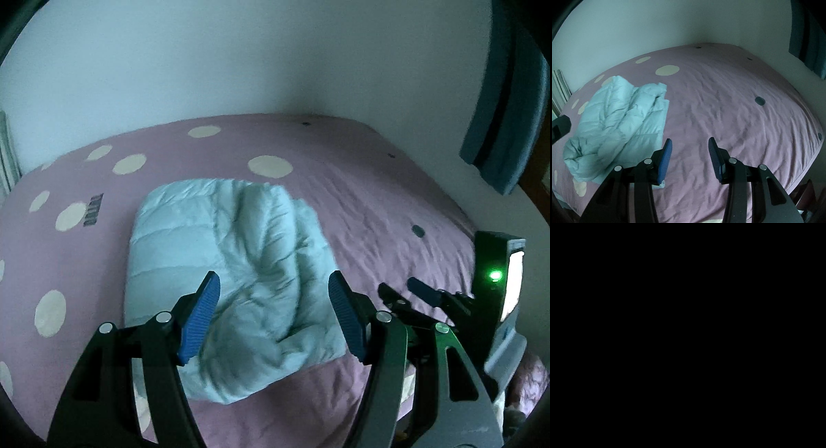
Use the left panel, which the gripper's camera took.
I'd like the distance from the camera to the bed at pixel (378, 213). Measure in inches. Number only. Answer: 16.6
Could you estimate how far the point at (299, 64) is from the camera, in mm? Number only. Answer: 674
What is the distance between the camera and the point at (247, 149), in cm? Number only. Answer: 55.6
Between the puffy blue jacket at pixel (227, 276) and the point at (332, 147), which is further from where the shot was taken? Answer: point at (332, 147)
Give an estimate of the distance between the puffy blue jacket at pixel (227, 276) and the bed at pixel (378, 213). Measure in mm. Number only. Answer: 357
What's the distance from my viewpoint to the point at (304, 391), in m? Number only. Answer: 0.185
